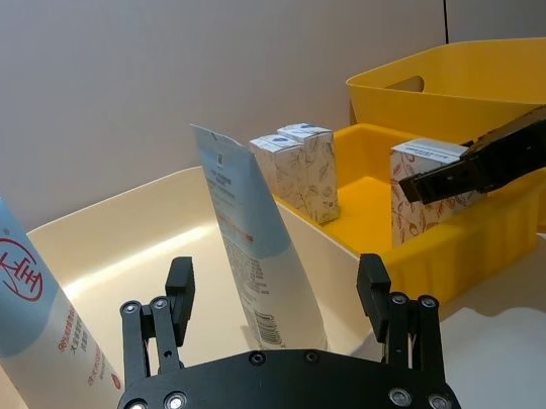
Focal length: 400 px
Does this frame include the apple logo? No.
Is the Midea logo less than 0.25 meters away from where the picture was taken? The camera can't see the Midea logo from here.
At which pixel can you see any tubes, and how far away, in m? 36,334, 0.19 meters
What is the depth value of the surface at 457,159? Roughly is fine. Roughly 0.27 meters.
